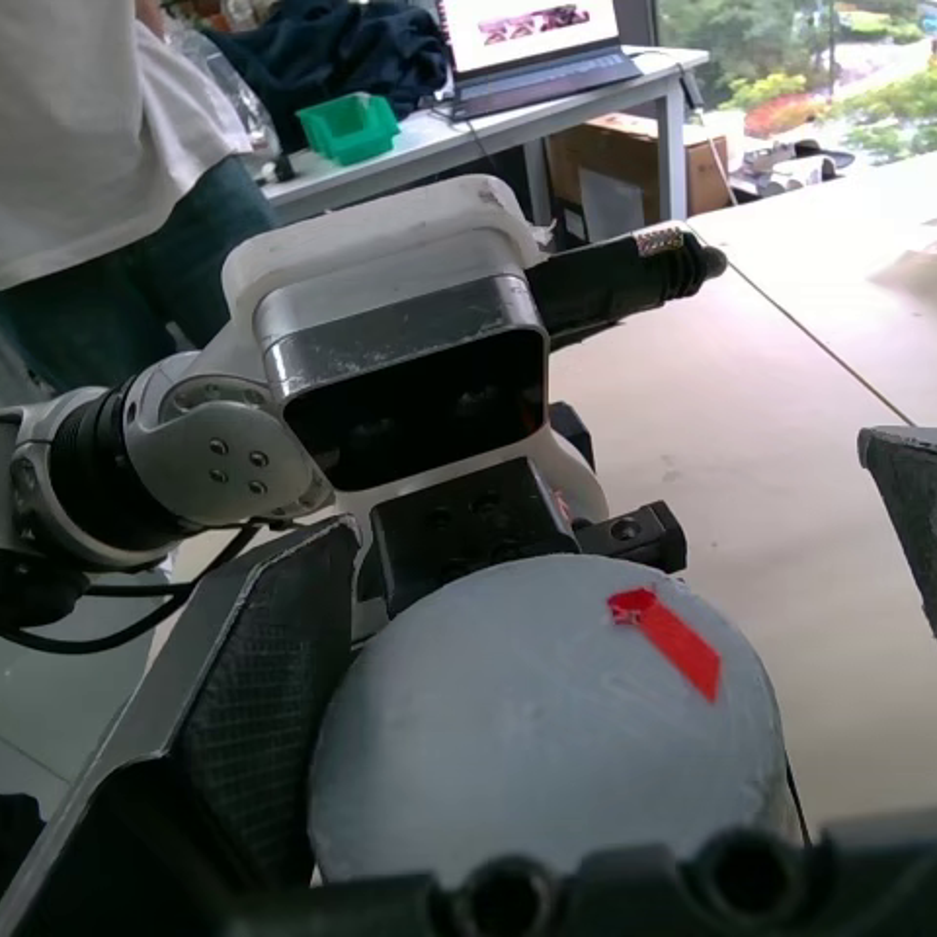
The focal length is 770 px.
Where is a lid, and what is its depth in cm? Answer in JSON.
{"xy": [551, 750], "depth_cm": 7.4}
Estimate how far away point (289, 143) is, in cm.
130.3
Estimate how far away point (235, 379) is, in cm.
21.1
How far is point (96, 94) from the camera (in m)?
0.85
